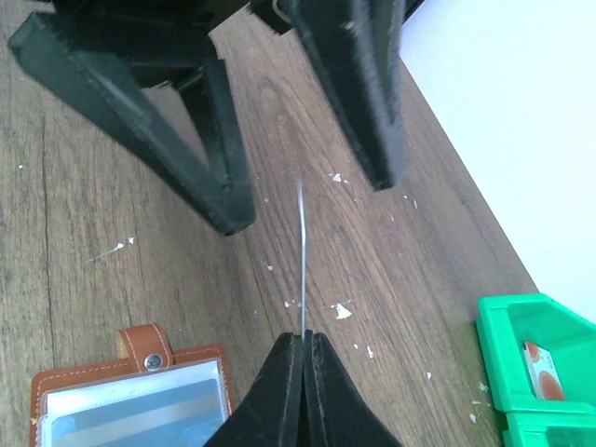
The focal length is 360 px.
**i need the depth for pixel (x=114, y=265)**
233 millimeters

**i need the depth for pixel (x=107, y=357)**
206 millimeters

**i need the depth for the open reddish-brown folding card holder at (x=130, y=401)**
192 millimeters

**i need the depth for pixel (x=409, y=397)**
319 millimeters

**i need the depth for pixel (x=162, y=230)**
264 millimeters

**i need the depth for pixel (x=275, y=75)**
454 millimeters

